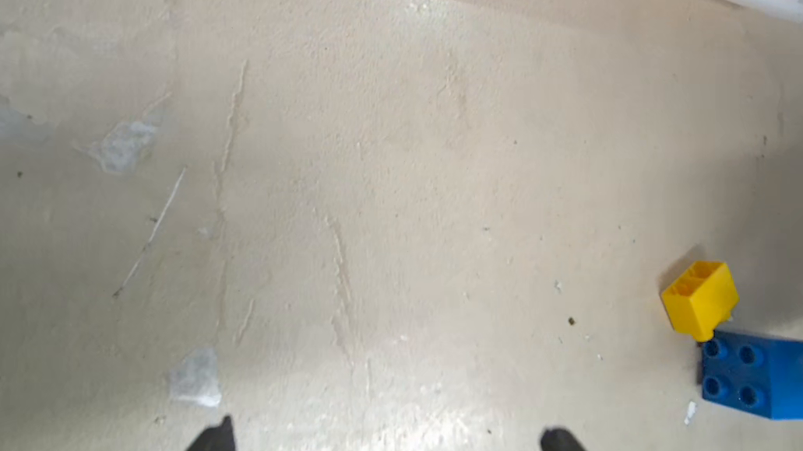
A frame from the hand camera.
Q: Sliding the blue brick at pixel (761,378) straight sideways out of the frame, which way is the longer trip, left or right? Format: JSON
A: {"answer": "left"}
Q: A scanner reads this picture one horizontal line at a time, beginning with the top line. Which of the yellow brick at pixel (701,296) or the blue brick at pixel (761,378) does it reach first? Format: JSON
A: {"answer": "the yellow brick"}
